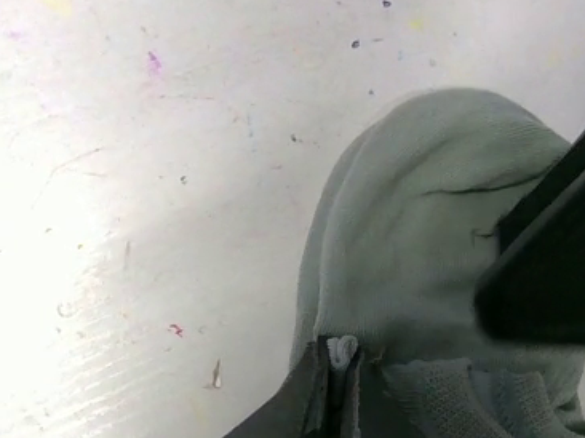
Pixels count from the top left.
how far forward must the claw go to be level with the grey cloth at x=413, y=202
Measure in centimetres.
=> Still 3.7 cm.
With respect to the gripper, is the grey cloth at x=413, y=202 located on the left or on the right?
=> It's right for the grey cloth at x=413, y=202.
